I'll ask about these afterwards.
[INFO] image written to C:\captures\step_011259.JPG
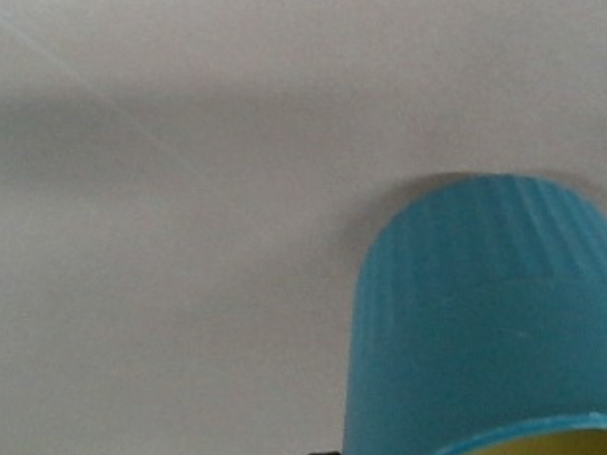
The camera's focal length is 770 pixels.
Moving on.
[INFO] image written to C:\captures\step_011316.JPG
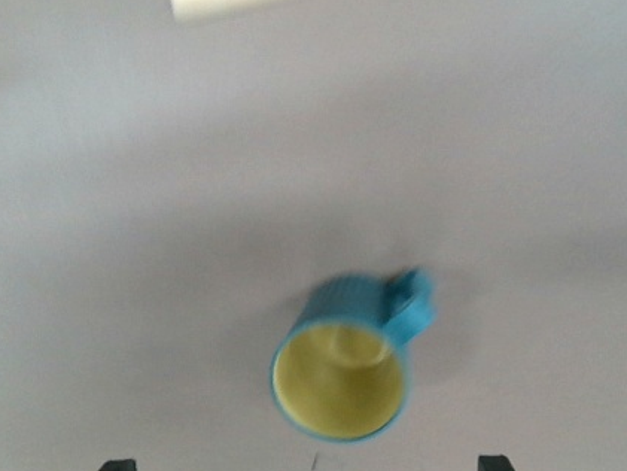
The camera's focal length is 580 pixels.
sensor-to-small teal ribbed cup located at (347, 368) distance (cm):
39.8
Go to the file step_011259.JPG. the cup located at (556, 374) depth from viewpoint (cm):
12.8
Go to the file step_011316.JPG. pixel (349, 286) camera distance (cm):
39.1
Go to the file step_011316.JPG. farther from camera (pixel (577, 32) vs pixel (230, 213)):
pixel (230, 213)
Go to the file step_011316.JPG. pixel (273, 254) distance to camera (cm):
41.6
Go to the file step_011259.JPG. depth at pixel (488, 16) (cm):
19.2
